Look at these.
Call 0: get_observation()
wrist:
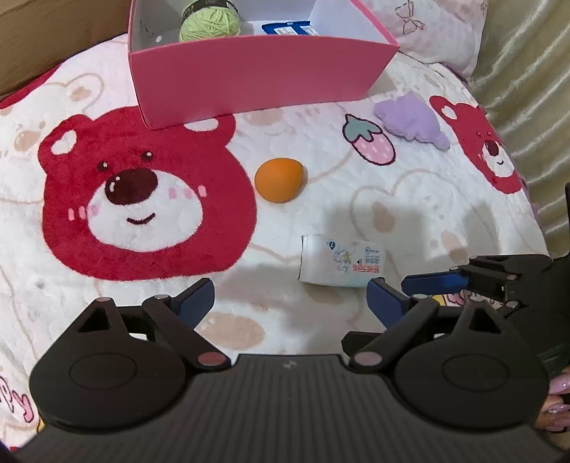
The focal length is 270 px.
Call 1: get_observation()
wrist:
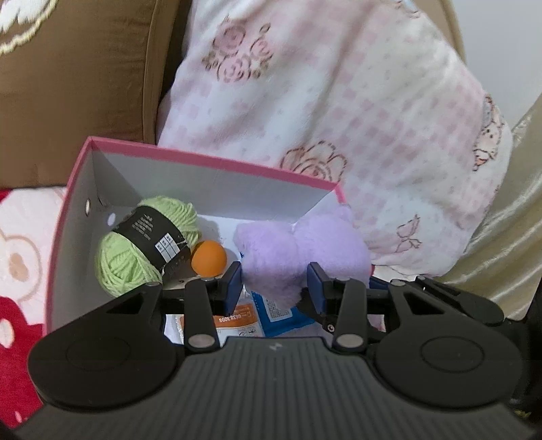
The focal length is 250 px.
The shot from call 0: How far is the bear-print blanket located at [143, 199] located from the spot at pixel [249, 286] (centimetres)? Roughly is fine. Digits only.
13
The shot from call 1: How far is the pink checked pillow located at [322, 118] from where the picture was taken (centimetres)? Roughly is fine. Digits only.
27
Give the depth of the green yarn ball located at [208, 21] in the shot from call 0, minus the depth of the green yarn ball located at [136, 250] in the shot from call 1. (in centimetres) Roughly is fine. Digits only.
5
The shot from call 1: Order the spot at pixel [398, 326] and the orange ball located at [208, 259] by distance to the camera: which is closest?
spot at pixel [398, 326]
